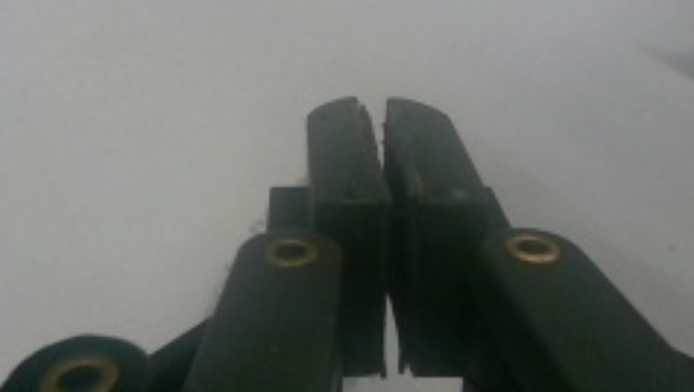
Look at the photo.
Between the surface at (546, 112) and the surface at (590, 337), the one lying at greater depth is the surface at (546, 112).
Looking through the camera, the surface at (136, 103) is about 192 mm away.
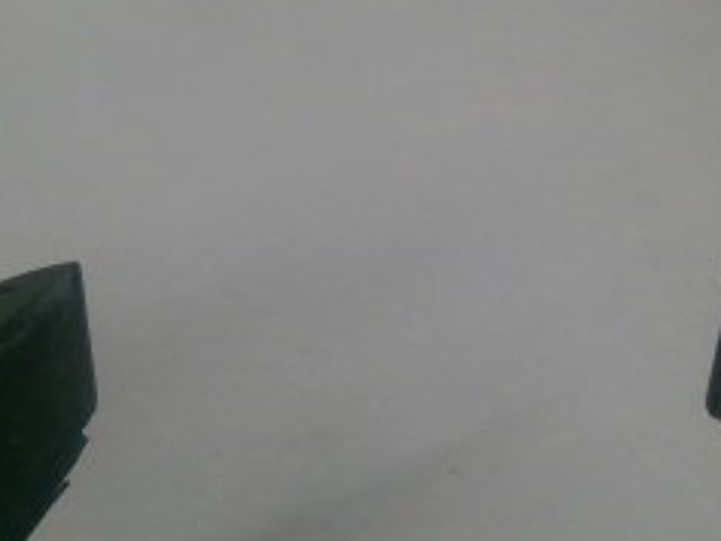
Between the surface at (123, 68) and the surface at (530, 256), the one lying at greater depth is the surface at (123, 68).
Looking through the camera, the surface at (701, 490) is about 146 mm away.
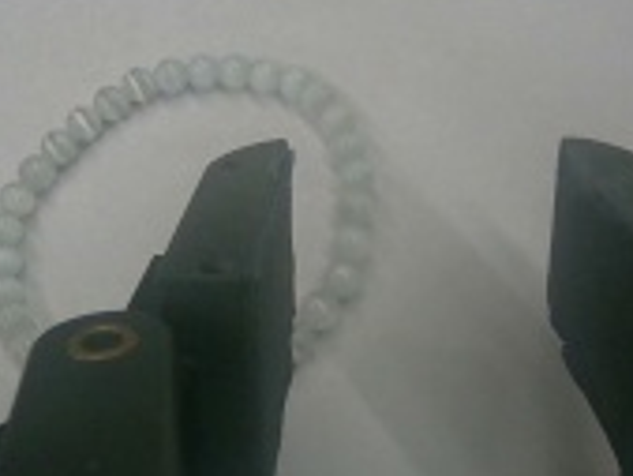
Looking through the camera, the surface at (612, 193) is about 82 mm away.
